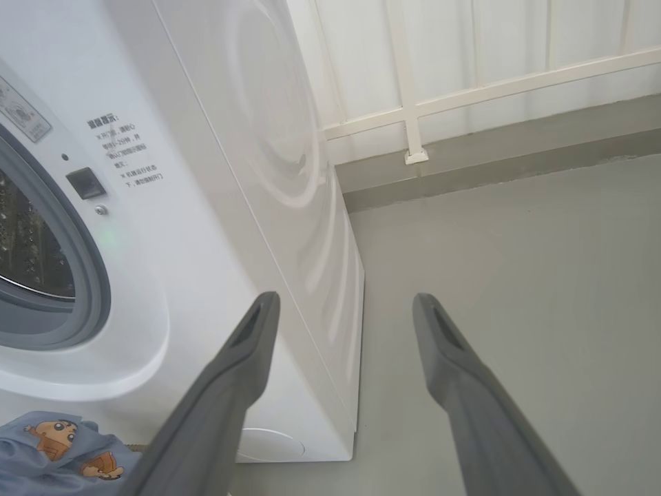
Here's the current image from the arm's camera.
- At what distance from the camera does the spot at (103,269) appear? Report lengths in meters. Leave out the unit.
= 0.315
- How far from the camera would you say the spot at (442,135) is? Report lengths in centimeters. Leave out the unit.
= 120.4
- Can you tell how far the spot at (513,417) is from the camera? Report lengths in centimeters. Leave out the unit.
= 6.4
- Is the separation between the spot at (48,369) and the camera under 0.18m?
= No
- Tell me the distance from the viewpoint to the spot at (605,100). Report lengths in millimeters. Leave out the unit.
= 1066
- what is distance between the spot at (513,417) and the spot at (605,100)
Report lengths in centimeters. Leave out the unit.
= 139.5
